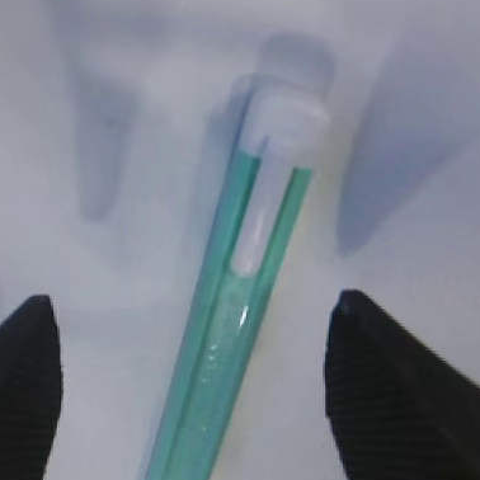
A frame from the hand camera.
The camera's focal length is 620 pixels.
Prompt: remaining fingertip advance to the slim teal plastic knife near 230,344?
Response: 0.9cm

